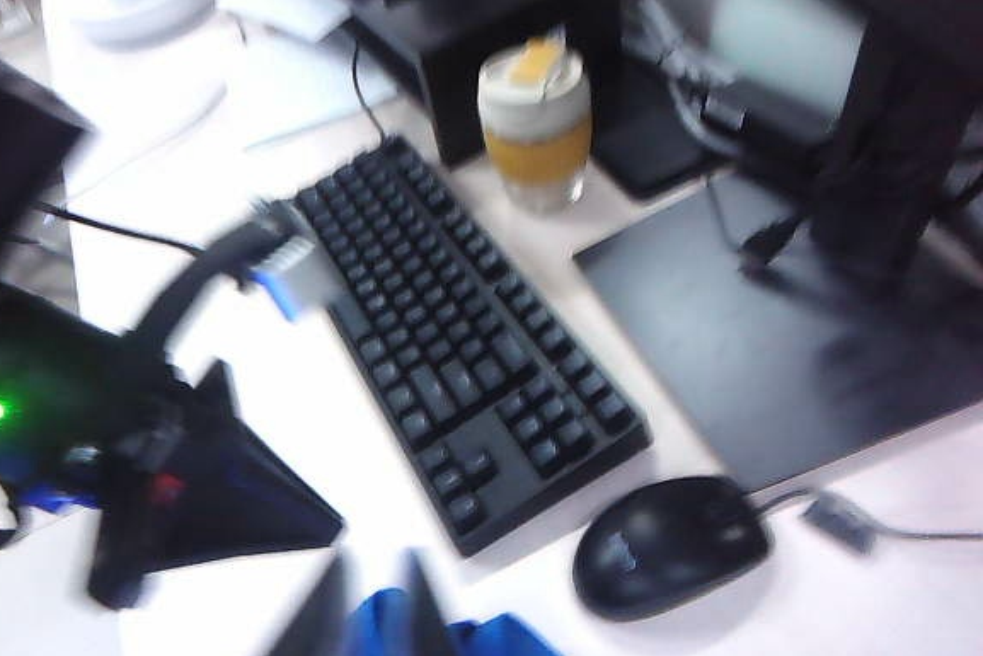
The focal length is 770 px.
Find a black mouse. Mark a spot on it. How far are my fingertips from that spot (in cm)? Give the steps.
Where the fingertips would meet: at (375, 554), depth ~ 9.6 cm
Black mouse: at (673, 540), depth ~ 41.5 cm
Forward = object depth - fingertip depth = 41.5 - 9.6 = 31.9 cm
Right of the fingertips ~ 13.0 cm
Down from the fingertips ~ 11.6 cm
Distance = sqrt(forward**2 + right**2 + down**2) = sqrt(31.9**2 + 13.0**2 + 11.6**2) = 36.3 cm
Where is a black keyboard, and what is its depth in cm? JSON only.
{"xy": [503, 416], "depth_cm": 48.5}
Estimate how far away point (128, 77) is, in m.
0.95
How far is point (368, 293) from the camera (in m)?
0.58
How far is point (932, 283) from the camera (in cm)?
51.7
